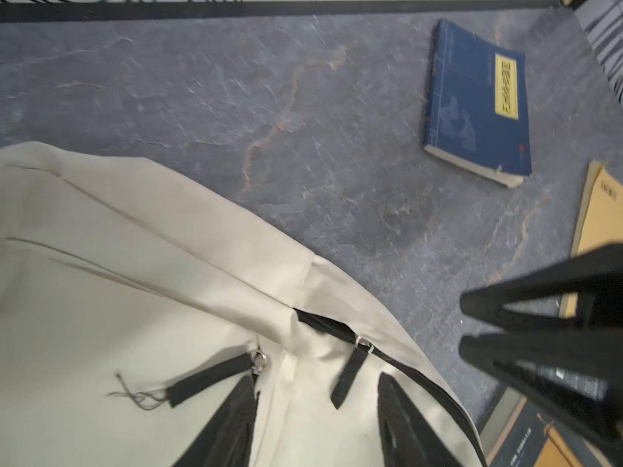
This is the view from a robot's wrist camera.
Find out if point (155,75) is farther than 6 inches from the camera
Yep.
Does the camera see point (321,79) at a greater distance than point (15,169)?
Yep.
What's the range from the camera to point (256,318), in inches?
7.3 inches.
